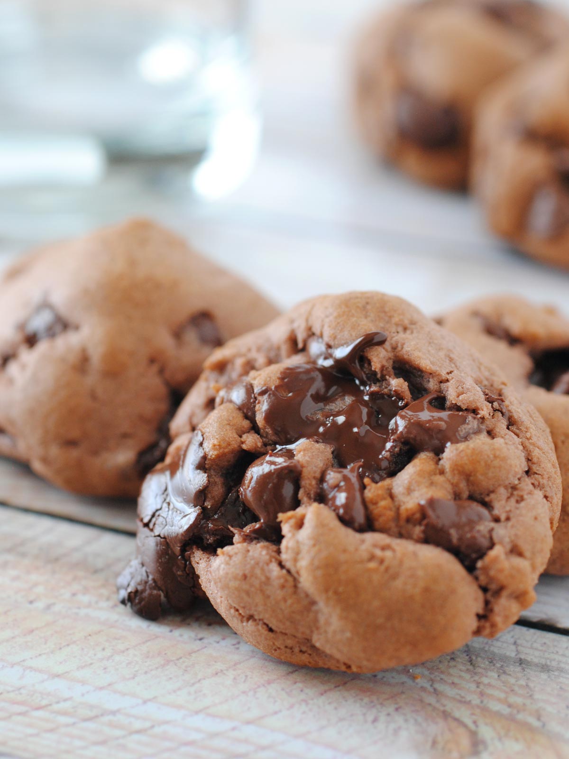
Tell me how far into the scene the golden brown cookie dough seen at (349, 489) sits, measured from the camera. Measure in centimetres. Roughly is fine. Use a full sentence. The distance from the camera to the golden brown cookie dough seen at (349, 489) is 19cm.
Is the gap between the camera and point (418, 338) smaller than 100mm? No.
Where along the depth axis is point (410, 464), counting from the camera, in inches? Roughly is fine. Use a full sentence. From the lens, point (410, 464) is about 8in away.
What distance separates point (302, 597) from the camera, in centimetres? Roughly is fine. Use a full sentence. From where the picture was taken, point (302, 597) is about 19cm away.
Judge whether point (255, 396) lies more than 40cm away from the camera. No.
